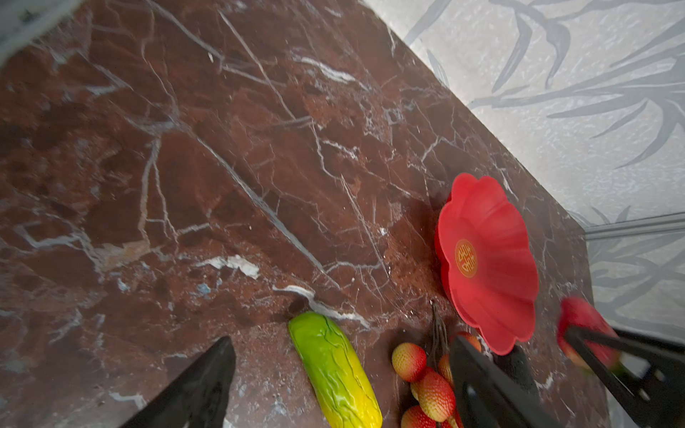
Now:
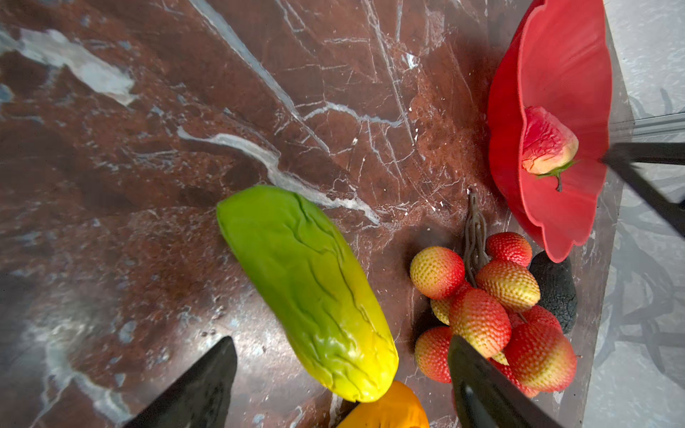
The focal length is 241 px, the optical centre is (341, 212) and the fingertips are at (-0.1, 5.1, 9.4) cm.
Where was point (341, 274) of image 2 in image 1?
[346, 358]
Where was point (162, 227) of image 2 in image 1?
[261, 333]
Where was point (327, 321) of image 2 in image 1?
[339, 384]
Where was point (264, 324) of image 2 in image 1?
[303, 392]
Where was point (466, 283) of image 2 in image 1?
[429, 369]
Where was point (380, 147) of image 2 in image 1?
[367, 281]
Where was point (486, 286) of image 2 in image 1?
[442, 371]
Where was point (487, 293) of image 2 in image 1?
[440, 375]
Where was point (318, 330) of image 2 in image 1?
[334, 389]
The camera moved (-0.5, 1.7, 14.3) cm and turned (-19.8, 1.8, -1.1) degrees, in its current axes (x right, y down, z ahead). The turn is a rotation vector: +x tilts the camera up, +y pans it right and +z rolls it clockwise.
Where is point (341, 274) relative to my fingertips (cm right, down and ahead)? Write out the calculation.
Same point in image 1: (346, 358)
Lens distortion: small, but non-square pixels can throw off triangulation
Depth by eye ~ 11.0 cm
Right of the camera ~ 0.0 cm
Down from the camera ~ 2.6 cm
From the fingertips = (right, down, depth) - fingertips = (0.0, 2.6, 11.0) - (-0.1, 5.1, 9.4) = (0.1, -2.5, 1.6) cm
If I closed now, would that point be between the fingertips? no
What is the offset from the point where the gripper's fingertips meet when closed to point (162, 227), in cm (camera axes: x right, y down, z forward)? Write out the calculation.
Same point in image 1: (261, 333)
Lens distortion: small
Corrected for the turn = (261, 333) rotated by (19.8, -1.8, 1.1) degrees = (260, 240)
Disparity in x = 260 - 162 = 98 px
Pixels from centre = 260 - 341 = -81 px
Depth = (focal length * move right - pixels from centre * move ahead) / disparity = (241 * (-0.5) - (-81) * 14.3) / 98 = (-120.5 - (-1158.3)) / 98 = 1037.8 / 98 = 10.6 cm
Right of the camera = (x - centre x) * depth / focal length = (162 - 341) * 10.6 / 241 = -7.9 cm
Down from the camera = (y - centre y) * depth / focal length = (227 - 212) * 10.6 / 241 = 0.7 cm
From the fingertips = (right, down, depth) - fingertips = (-7.9, 0.7, 10.6) - (-0.1, 5.1, 9.4) = (-7.8, -4.4, 1.2) cm
If I closed now, would that point be between the fingertips? no
